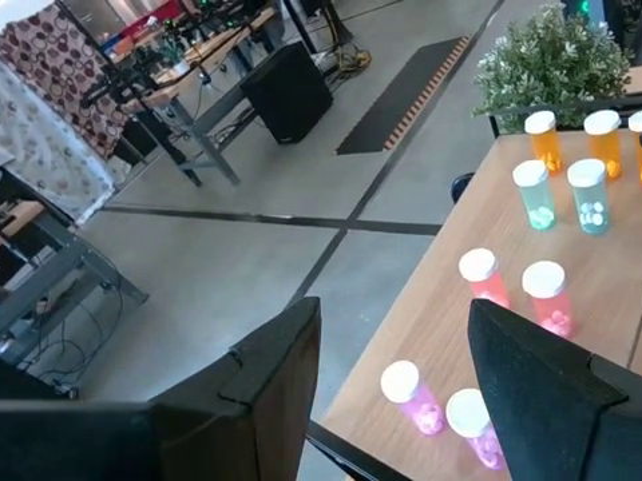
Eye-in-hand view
> To get the white cap at (466, 413) more centred, should the arm rotate the camera a bit left? Format: JSON
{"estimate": "no"}
> Seen from the camera, would moving leftward make the gripper's sideways miss of the white cap at (466, 413) worse? Format: JSON
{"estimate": "yes"}
